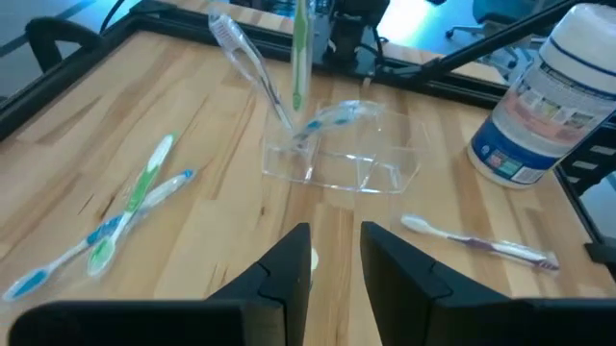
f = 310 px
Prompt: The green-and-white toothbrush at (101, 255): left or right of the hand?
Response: left

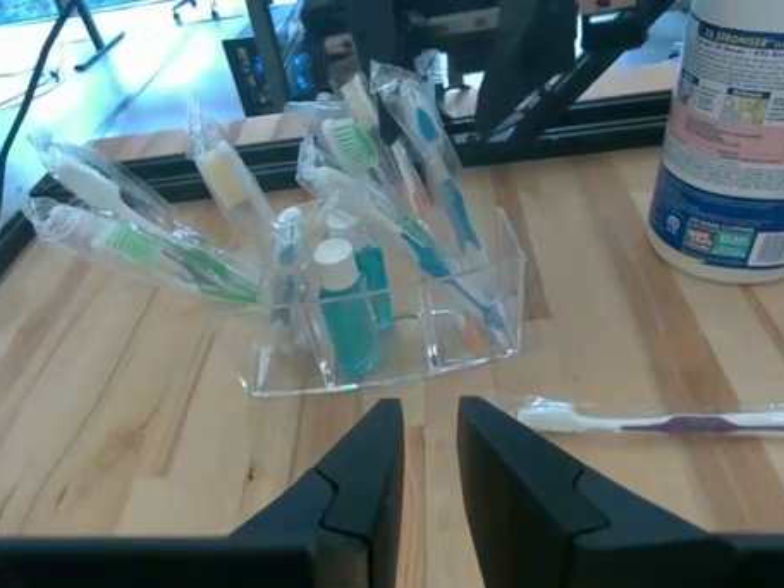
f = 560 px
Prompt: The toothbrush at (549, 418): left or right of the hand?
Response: right

